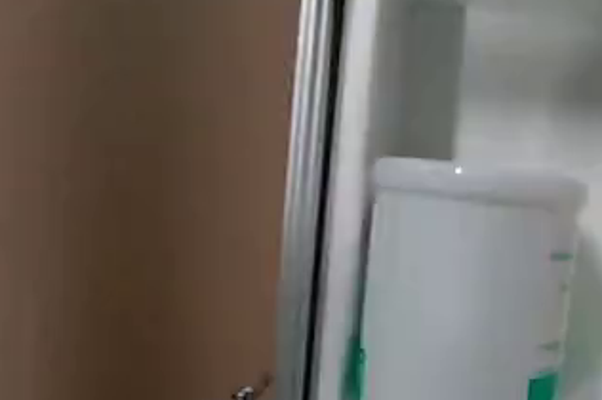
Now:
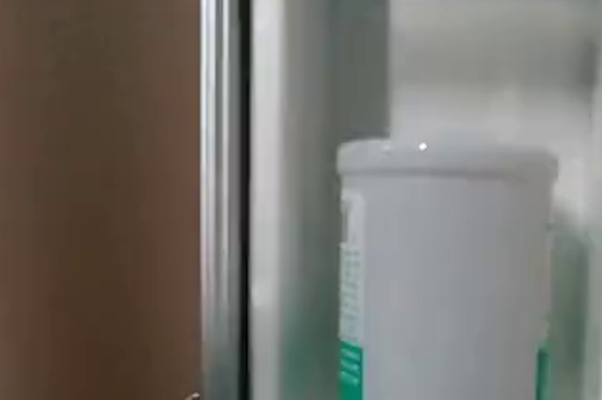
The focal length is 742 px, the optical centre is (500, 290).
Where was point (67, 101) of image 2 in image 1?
[117, 75]
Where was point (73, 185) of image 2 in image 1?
[116, 159]
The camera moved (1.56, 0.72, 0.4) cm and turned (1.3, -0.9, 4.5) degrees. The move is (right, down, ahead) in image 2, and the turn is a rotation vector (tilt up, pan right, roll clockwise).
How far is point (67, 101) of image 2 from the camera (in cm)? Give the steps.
Same point in image 1: (117, 75)
Lens distortion: small
With the camera's turn undone = (117, 75) rotated by (-1.3, 0.9, -4.5) degrees = (119, 125)
Parallax in x = 119 - 67 = 52 px
Pixels from centre = 119 - 500 = -381 px
Depth = (focal length · move right - pixels from centre · move ahead) / parallax = (742 · 1.56 - (-381) · 0.4) / 52 = (1157.52 - (-152.4)) / 52 = 1309.92 / 52 = 25.2 cm
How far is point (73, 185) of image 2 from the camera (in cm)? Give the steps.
Same point in image 1: (116, 159)
Lens distortion: small
With the camera's turn undone = (116, 159) rotated by (-1.3, 0.9, -4.5) degrees = (124, 207)
Parallax in x = 124 - 73 = 51 px
Pixels from centre = 124 - 500 = -376 px
Depth = (focal length · move right - pixels from centre · move ahead) / parallax = (742 · 1.56 - (-376) · 0.4) / 51 = (1157.52 - (-150.4)) / 51 = 1307.92 / 51 = 25.6 cm
